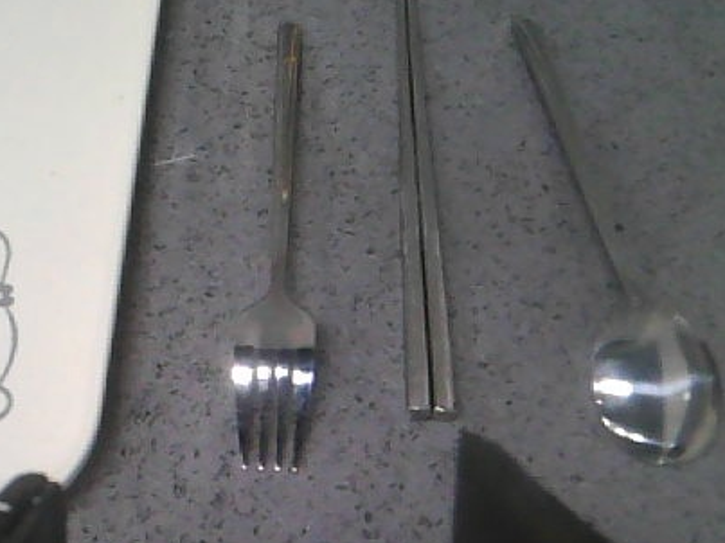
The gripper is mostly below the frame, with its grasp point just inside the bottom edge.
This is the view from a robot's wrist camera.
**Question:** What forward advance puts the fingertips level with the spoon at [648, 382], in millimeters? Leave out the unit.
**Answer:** 138

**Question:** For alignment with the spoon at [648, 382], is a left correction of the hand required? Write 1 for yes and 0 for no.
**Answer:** 0

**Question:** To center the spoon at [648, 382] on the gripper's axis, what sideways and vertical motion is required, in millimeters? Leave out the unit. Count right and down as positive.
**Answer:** 113, 47

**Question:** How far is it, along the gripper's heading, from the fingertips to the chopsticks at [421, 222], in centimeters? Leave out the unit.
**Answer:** 18.6

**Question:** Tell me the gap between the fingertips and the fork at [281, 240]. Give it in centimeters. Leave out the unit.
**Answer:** 18.1

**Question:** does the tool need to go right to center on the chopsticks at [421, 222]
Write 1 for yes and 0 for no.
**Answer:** 1

